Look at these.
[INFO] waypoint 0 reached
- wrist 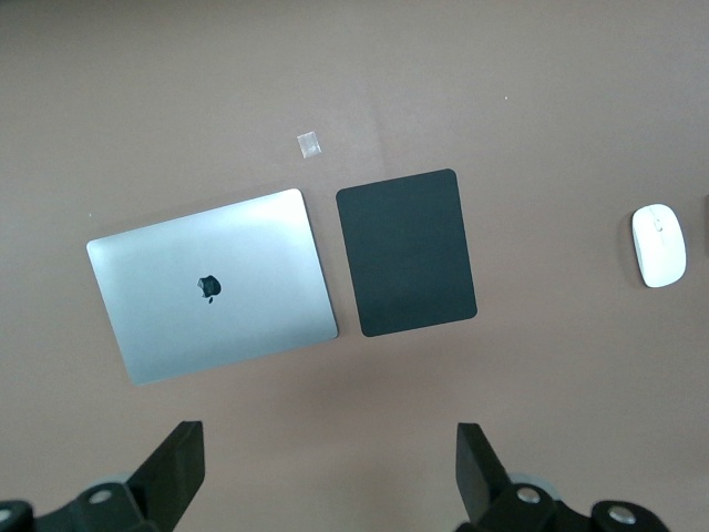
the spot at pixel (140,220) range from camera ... 58.2 centimetres
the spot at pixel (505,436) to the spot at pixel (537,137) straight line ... 42.1 centimetres
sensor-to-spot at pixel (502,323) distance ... 60.0 centimetres
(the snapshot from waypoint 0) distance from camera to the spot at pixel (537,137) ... 56.6 centimetres
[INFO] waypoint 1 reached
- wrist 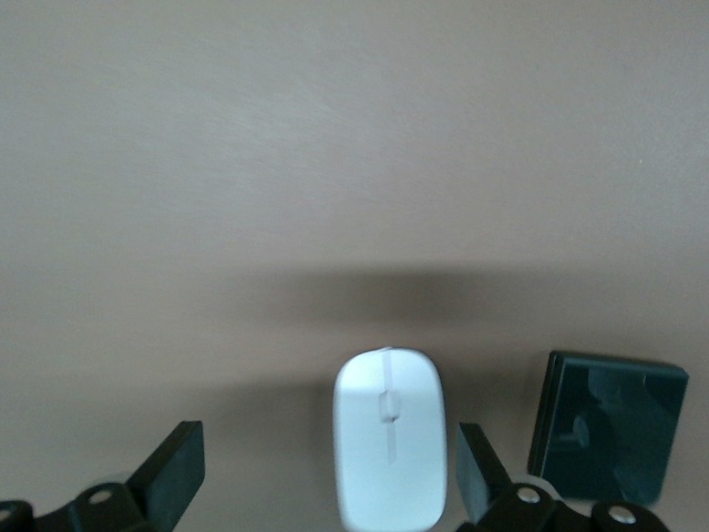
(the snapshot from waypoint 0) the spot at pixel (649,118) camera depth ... 56.2 centimetres
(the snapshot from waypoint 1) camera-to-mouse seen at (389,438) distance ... 22.9 centimetres
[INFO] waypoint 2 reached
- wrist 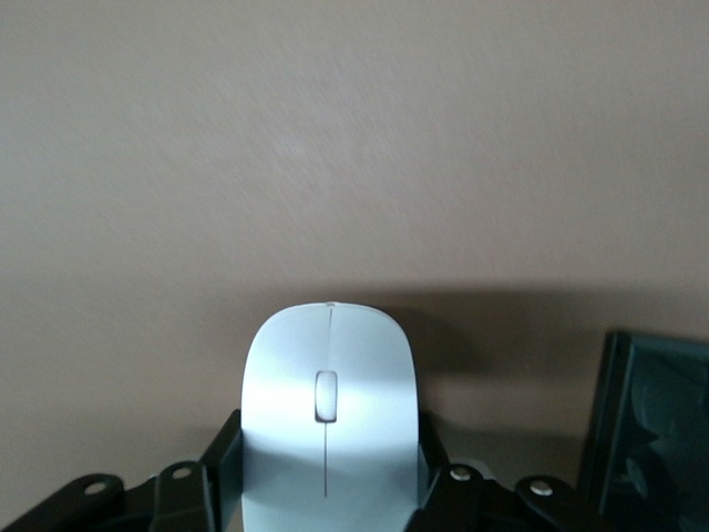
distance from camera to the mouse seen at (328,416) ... 13.4 centimetres
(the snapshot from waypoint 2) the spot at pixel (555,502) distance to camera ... 9.9 centimetres
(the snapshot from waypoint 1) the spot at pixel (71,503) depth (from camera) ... 10.4 centimetres
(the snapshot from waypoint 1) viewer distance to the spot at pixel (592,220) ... 23.6 centimetres
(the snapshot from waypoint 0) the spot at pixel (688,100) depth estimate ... 55.9 centimetres
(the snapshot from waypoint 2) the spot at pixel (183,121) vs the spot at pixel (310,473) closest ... the spot at pixel (310,473)
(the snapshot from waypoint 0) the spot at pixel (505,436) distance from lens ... 62.3 centimetres
